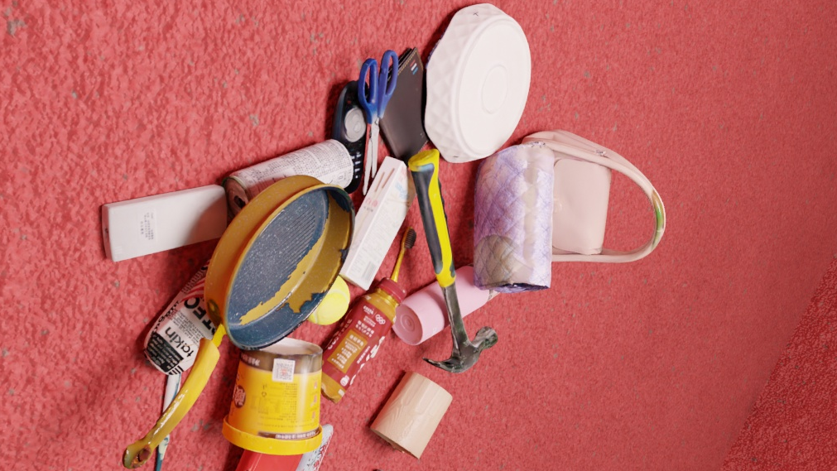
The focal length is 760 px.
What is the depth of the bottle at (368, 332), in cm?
99.6
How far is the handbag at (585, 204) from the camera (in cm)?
110.8
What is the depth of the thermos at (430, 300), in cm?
111.1
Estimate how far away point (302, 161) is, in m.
0.800
